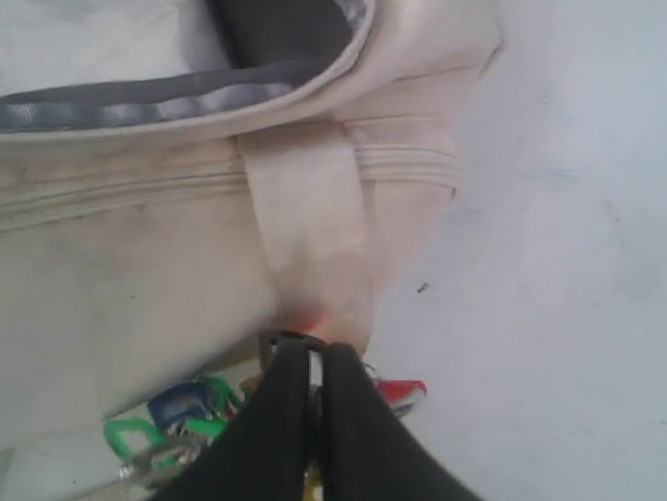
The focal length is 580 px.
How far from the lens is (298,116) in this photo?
0.578 ft

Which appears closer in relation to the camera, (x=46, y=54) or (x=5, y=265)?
(x=5, y=265)

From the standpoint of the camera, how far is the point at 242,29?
0.250 m

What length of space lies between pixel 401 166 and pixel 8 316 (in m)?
0.147

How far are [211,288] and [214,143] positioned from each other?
56 mm

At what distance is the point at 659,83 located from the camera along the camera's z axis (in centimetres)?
36.0

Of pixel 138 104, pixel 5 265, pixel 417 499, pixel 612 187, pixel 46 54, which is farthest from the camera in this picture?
pixel 612 187

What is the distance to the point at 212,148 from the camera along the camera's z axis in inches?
7.72

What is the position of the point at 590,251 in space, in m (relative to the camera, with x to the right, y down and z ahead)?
(0.143, 0.000, 0.329)

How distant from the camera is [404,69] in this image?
19.0 centimetres

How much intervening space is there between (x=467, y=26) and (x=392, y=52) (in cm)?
3.4

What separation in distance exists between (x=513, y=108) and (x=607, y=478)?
20.7cm

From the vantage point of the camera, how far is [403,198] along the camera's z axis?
212 millimetres

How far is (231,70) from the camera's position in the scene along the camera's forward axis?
0.180m

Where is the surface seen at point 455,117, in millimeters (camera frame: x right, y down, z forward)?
(47, -51, 224)

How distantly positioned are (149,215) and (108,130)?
0.182ft

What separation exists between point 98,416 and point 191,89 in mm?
133

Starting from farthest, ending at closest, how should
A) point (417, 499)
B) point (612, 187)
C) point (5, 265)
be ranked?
point (612, 187) → point (5, 265) → point (417, 499)

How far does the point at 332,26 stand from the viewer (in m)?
0.194

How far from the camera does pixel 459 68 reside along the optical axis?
0.686 feet

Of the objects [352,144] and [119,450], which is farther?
[119,450]

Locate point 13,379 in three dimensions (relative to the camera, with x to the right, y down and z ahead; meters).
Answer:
(-0.113, 0.046, 0.204)

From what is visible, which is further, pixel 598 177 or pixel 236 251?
pixel 598 177
